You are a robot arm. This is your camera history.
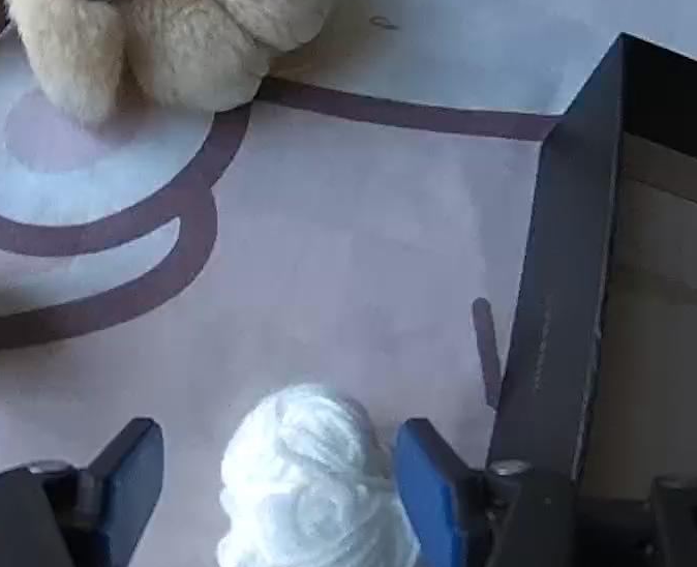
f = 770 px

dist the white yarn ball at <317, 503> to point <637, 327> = 14 centimeters
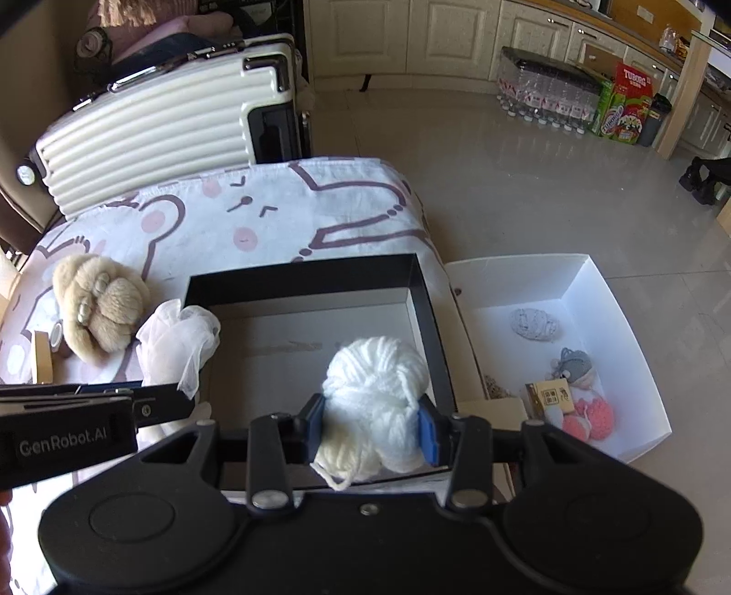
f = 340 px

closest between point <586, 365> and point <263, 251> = point <263, 251>
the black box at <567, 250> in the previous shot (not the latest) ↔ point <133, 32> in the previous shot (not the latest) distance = 15 centimeters
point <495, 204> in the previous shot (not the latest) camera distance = 26 centimeters
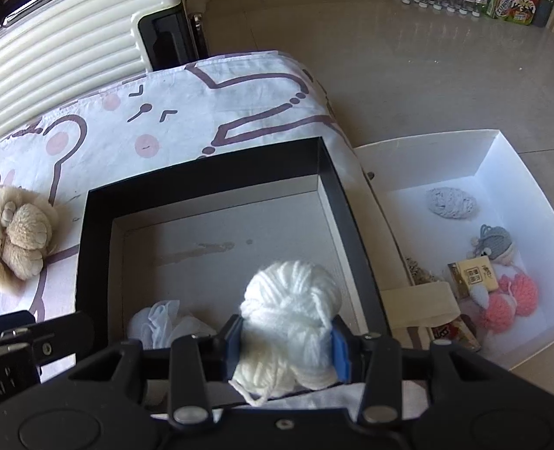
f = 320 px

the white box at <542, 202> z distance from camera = 34 centimeters
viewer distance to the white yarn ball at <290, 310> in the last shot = 13 centimeters
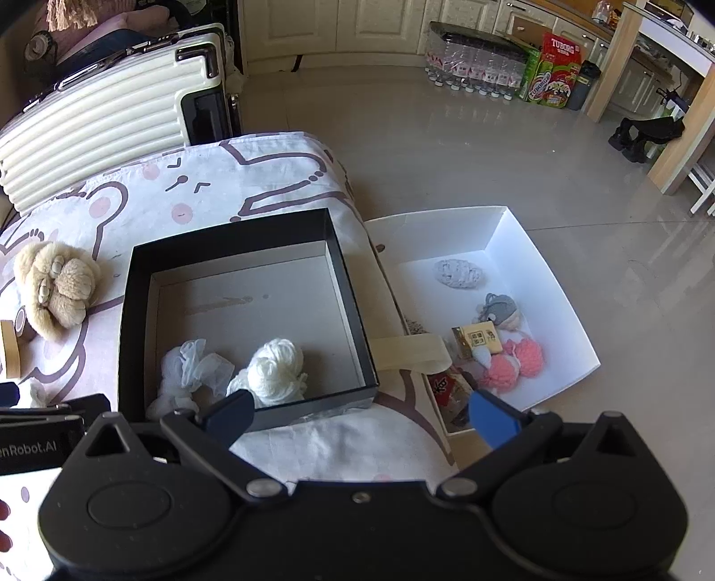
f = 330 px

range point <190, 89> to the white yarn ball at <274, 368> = 44 centimeters
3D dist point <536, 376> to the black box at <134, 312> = 53 centimeters
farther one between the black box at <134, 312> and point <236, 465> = the black box at <134, 312>
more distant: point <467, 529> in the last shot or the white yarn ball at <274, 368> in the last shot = the white yarn ball at <274, 368> in the last shot
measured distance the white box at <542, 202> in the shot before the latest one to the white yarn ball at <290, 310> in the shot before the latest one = 43 centimeters
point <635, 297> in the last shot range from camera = 61 centimeters
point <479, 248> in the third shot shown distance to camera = 41 centimeters
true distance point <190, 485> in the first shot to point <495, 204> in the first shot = 14 centimeters
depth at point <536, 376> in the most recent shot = 46 centimeters
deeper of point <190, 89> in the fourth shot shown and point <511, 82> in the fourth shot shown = point <511, 82> in the fourth shot shown
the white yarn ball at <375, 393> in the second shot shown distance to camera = 13 centimeters
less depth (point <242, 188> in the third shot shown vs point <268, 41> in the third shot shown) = point <242, 188> in the third shot shown
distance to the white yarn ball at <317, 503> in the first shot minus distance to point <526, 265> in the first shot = -8 centimeters
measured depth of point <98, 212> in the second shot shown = 42 centimeters
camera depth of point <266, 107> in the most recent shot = 86 centimeters
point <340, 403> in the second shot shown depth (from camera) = 13 centimeters
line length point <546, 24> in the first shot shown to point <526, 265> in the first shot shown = 11 centimeters
